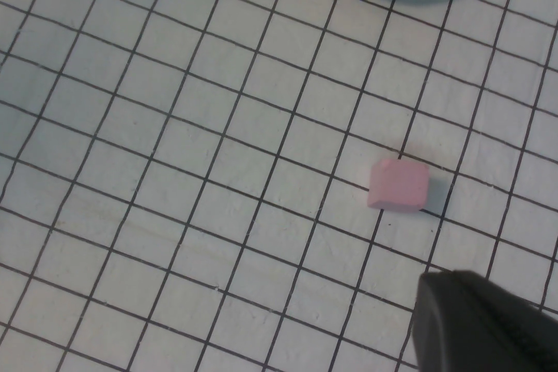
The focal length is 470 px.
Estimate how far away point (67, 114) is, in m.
0.39
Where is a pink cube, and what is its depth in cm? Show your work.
Location: (400, 176)
Edge pixels: (370, 181), (427, 189)
Span in pixels = √((427 − 370)² + (189 − 181)²) = 58 px
Actual span ≈ 4.3 cm
Depth = focal length × actual span ÷ span in pixels = 470 × 4.3 ÷ 58 = 34.8 cm
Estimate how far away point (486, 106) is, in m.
0.40
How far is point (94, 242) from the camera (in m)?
0.37
